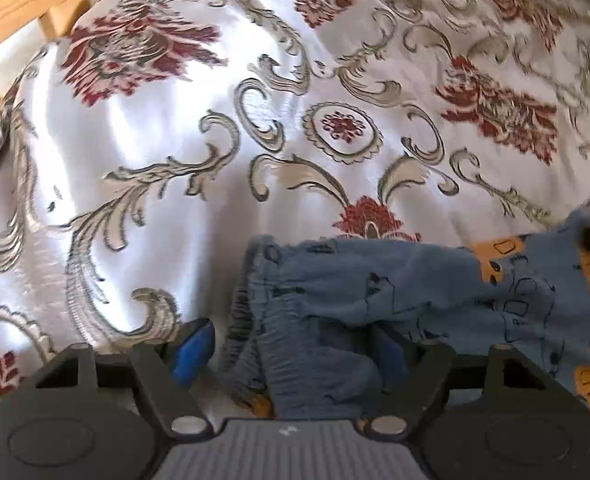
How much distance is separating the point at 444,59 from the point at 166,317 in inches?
16.86

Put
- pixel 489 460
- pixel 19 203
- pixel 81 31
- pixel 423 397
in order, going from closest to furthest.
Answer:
pixel 489 460, pixel 423 397, pixel 19 203, pixel 81 31

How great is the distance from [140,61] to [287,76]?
5.43 inches

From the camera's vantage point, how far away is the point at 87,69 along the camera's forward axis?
19.8cm

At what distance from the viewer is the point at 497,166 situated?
258mm

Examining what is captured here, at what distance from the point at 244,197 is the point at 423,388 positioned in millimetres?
162

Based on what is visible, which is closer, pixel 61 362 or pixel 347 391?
pixel 61 362

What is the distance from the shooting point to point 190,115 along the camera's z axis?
20.8 cm

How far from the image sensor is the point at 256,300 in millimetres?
153

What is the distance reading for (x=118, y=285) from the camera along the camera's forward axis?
0.136m

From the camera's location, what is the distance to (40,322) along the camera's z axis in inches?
4.27

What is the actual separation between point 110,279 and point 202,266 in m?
0.048

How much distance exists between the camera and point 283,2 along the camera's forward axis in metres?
0.338

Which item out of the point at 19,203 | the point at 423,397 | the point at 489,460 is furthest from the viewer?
the point at 19,203

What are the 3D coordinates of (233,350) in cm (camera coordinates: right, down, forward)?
(-2.9, 5.2, 15.3)

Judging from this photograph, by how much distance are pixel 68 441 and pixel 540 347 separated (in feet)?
0.719

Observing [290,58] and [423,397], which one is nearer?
[423,397]

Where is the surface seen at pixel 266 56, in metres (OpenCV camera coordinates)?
(-0.027, -0.173, 0.288)

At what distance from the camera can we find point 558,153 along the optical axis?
0.263 metres

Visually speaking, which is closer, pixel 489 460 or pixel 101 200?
pixel 489 460

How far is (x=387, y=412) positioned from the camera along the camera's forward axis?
0.061 m

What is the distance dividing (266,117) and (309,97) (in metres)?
0.068

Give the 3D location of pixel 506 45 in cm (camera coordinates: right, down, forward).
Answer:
(30.3, -27.7, 35.8)
